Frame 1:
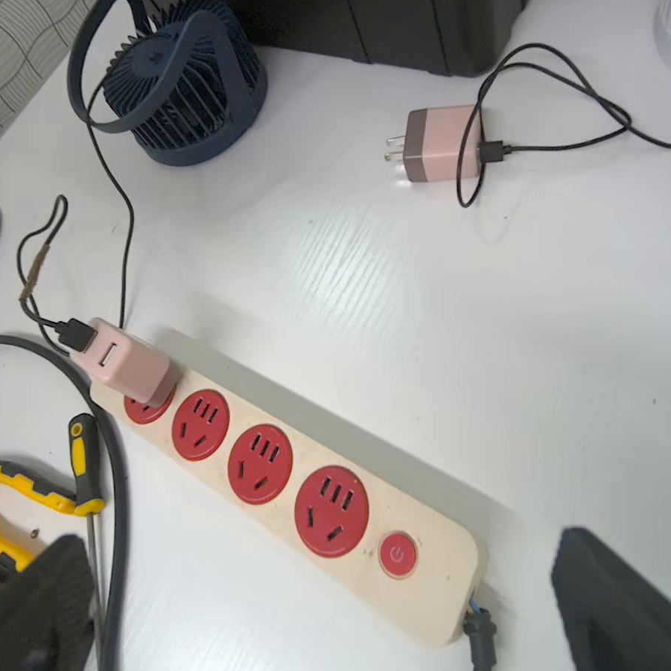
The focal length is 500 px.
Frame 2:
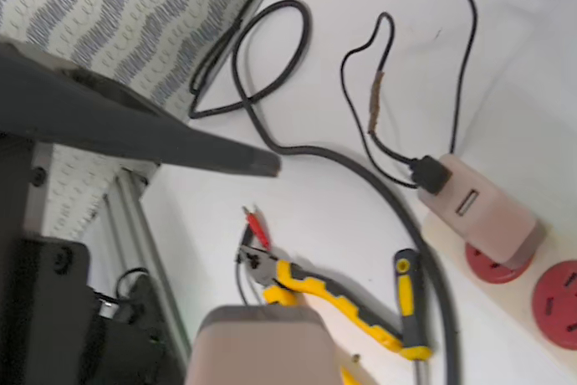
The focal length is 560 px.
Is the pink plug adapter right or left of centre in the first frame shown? left
